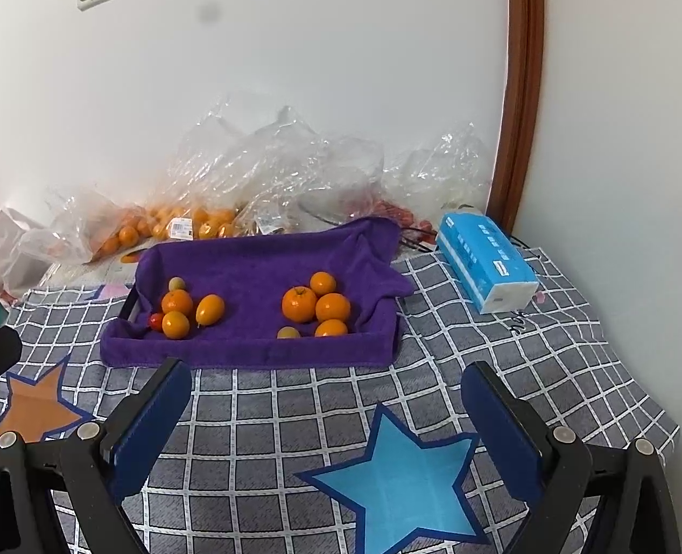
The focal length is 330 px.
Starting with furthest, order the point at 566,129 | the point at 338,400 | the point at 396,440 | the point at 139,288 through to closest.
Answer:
the point at 566,129
the point at 139,288
the point at 338,400
the point at 396,440

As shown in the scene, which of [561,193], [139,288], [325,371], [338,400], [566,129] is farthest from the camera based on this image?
[561,193]

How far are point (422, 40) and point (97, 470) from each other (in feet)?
2.154

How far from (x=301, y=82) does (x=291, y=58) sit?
0.151ft

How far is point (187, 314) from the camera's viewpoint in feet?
1.264

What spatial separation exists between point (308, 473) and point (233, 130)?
0.464m

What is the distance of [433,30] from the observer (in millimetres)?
458

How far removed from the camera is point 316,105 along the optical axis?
525mm

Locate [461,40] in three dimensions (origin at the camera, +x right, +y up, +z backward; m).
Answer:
(0.229, 0.434, -0.471)

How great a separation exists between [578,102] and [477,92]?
208 mm

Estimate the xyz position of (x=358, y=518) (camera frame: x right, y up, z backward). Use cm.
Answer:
(1.7, -19.7, -21.9)

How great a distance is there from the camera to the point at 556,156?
0.489m

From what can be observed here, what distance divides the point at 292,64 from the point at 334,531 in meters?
0.627

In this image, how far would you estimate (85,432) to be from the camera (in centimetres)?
5.9

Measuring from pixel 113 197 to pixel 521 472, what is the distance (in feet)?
2.428

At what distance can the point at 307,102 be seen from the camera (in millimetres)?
519

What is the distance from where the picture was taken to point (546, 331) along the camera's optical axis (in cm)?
36.3

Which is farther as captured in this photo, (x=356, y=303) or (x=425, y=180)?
(x=425, y=180)

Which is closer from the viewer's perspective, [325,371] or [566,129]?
[325,371]

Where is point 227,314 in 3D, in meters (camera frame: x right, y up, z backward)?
(-0.142, -0.047, -0.400)

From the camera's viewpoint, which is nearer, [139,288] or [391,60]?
[139,288]

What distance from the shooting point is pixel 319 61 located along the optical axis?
1.564 ft

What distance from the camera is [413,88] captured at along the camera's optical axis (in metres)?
0.525
